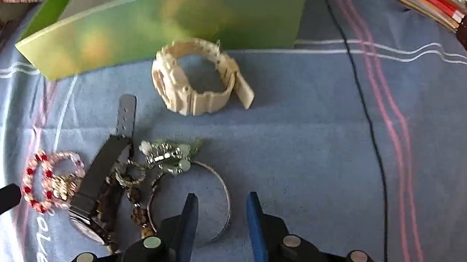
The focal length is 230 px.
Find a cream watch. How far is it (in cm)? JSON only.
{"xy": [171, 82], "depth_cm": 14.1}
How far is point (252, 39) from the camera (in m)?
0.179
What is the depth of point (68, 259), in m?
0.136
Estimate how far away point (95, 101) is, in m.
0.187
